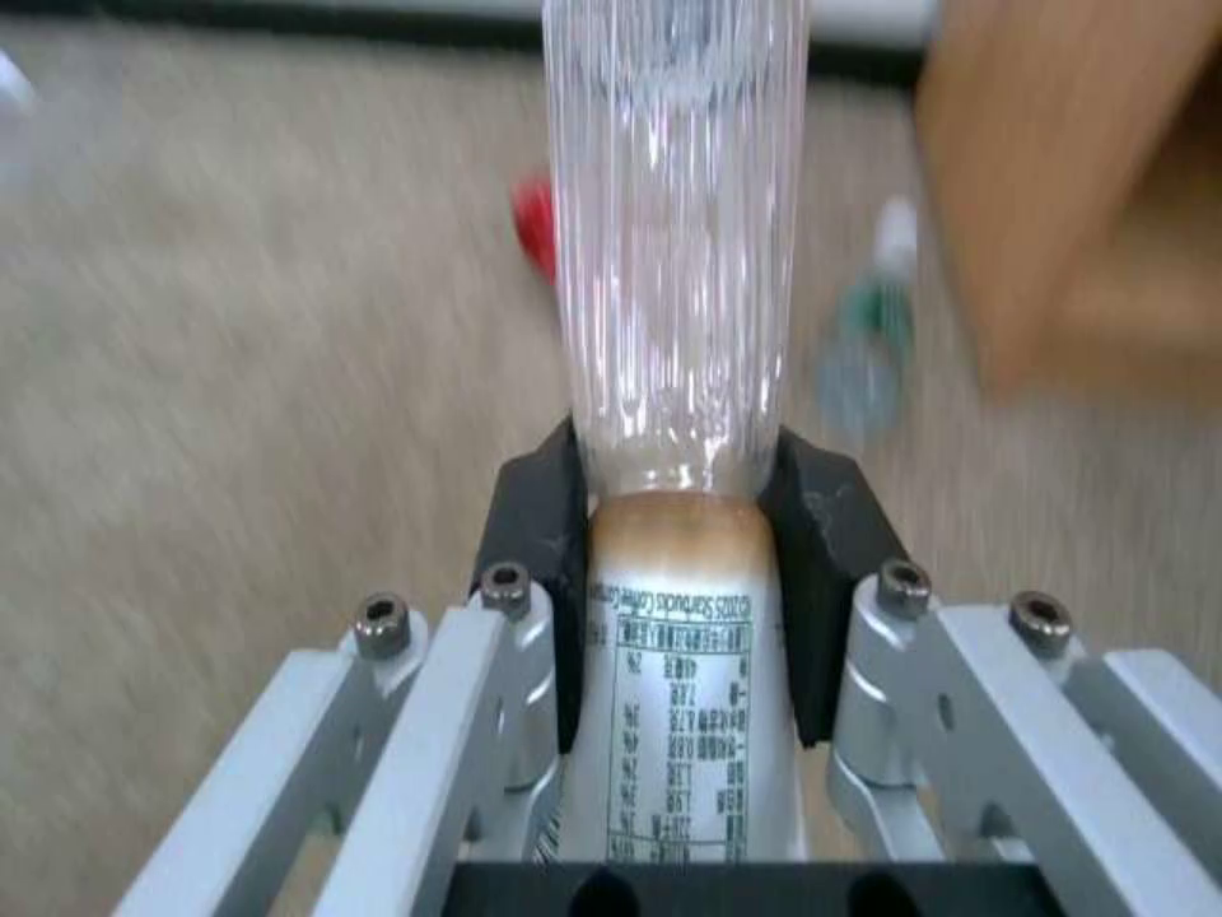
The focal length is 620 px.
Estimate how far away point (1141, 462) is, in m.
0.449
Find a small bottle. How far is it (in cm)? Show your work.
Pixel: (867, 348)
Edge pixels: (836, 314), (913, 329)
Span in pixels = √((913 − 836)² + (329 − 314)²) = 78 px
True span ≈ 5.8 cm
Depth = focal length × true span ÷ span in pixels = 620 × 5.8 ÷ 78 = 46.1 cm
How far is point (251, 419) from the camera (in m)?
0.449
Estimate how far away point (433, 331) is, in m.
0.487
